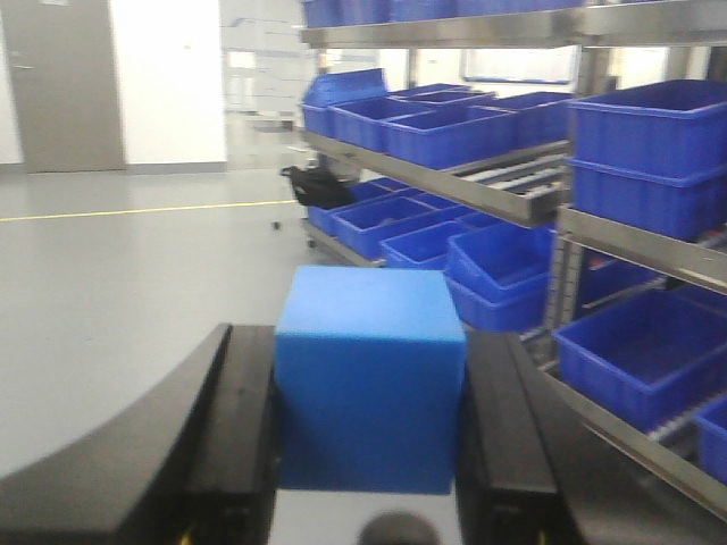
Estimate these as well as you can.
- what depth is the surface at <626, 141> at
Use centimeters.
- 125.4 cm
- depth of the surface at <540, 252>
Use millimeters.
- 2443 mm
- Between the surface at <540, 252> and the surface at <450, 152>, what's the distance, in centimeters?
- 64.0 cm
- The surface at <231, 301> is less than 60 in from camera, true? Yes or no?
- No
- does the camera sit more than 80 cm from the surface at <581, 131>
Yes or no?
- Yes
